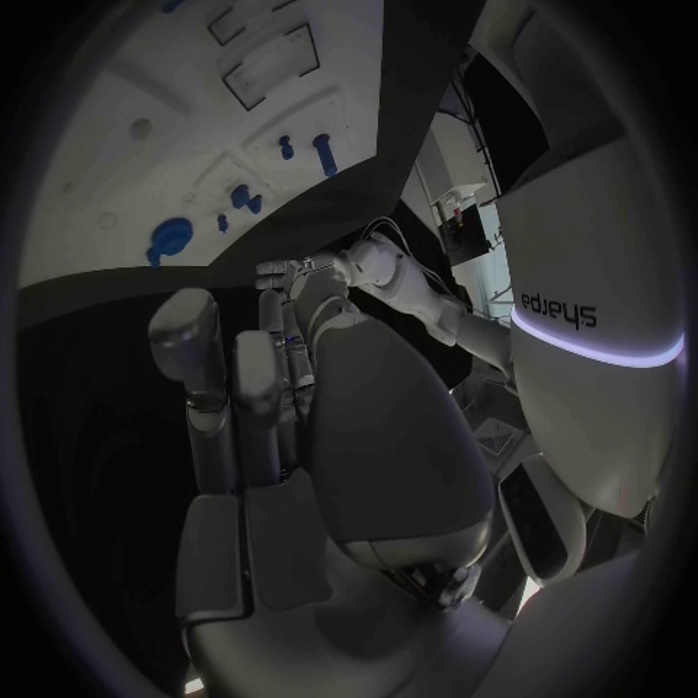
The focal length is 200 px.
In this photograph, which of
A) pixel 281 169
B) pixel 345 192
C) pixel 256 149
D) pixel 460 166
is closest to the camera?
pixel 256 149

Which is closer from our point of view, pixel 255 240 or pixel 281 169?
pixel 281 169

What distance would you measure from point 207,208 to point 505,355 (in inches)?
25.00

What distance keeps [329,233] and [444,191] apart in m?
1.31

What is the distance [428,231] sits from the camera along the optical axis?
4.751 feet

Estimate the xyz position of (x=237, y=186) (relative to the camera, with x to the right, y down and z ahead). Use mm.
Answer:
(-136, -167, 199)

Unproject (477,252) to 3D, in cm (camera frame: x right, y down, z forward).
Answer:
(115.1, -66.2, 138.2)

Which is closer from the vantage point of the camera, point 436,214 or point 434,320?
point 434,320

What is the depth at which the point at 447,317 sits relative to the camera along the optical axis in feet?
1.68

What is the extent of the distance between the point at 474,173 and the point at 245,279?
72.18 inches

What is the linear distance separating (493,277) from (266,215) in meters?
4.01

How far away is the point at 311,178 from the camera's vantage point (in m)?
0.27

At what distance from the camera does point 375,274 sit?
0.40 m

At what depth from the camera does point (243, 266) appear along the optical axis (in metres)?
0.47

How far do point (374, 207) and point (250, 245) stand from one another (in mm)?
363

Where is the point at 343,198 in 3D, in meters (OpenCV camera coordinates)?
(0.001, -0.271, 0.395)

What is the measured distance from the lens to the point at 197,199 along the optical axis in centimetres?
17.5

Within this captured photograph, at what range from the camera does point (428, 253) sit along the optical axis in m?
1.43

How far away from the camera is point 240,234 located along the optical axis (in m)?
0.32

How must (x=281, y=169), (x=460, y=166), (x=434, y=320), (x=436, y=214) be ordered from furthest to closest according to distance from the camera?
(x=436, y=214) → (x=460, y=166) → (x=434, y=320) → (x=281, y=169)

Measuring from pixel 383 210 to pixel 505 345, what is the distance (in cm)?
48.4

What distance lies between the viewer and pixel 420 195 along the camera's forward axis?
143.0cm

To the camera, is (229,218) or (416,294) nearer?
(229,218)
